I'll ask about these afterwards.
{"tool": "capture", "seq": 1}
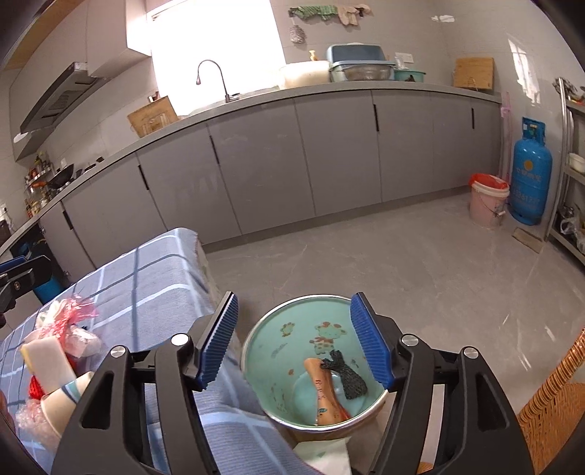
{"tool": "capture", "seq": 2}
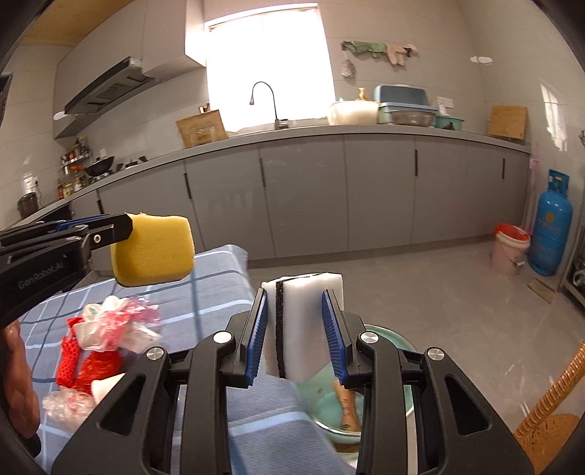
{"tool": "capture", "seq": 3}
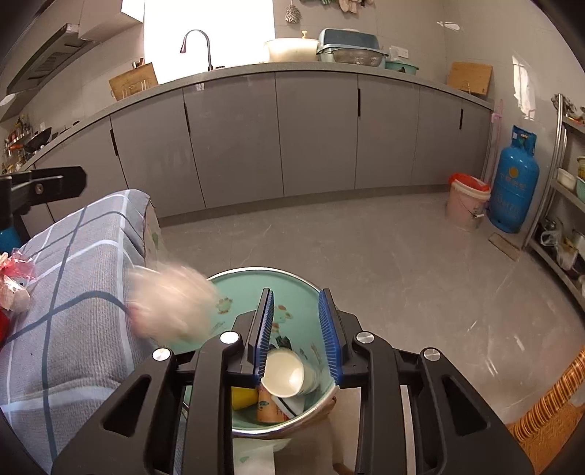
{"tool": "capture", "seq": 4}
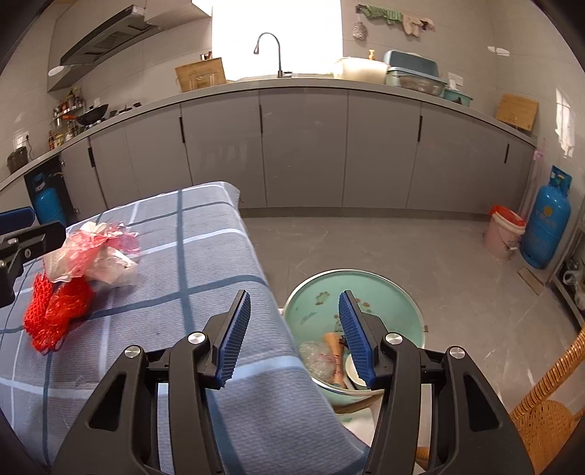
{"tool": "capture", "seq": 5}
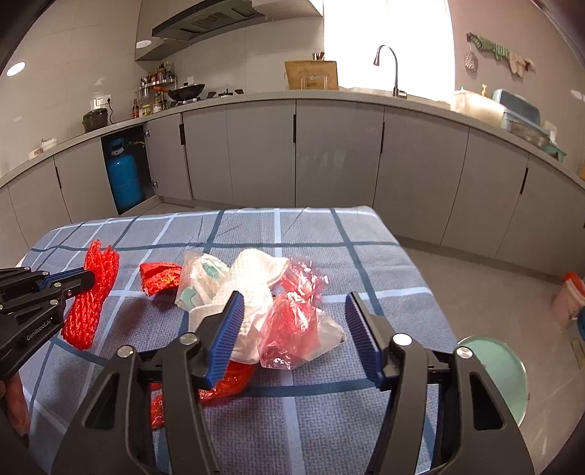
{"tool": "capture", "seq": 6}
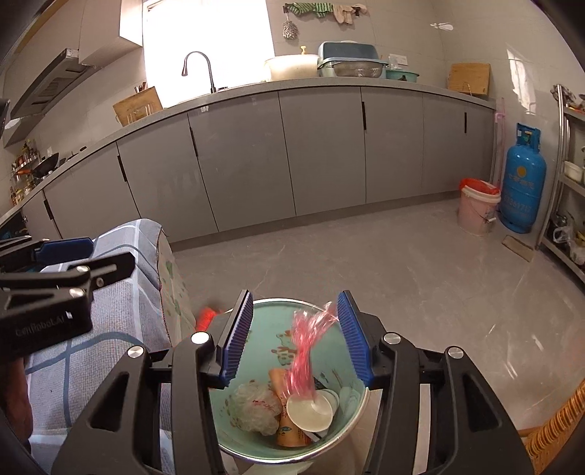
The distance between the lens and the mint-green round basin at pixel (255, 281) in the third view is 12 inches.
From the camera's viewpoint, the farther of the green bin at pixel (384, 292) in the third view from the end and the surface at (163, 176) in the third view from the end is the surface at (163, 176) in the third view from the end.
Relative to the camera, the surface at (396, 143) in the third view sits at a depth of 43 inches.
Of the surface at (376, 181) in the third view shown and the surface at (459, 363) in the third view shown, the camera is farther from the surface at (376, 181) in the third view shown.
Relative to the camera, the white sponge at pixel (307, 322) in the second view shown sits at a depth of 4 inches.
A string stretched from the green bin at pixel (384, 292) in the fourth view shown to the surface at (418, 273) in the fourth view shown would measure 27 inches.
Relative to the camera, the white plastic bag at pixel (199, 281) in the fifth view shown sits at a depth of 7 inches.
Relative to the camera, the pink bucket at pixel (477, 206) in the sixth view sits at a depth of 34 inches.
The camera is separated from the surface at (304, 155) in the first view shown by 42 inches.
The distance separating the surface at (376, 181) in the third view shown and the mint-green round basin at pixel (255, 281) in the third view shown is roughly 45 inches.
